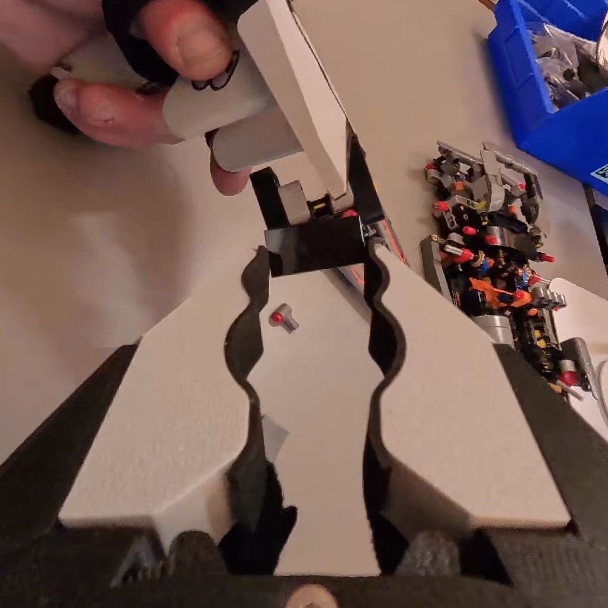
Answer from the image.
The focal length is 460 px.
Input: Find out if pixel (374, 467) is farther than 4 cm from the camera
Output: Yes
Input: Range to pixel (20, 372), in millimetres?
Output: 194 mm
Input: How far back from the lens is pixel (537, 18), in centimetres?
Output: 55.6 cm
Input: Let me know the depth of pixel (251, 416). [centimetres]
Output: 7.8 cm
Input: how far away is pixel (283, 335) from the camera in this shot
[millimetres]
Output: 263 mm
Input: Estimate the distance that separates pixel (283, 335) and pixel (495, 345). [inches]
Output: 7.0 in
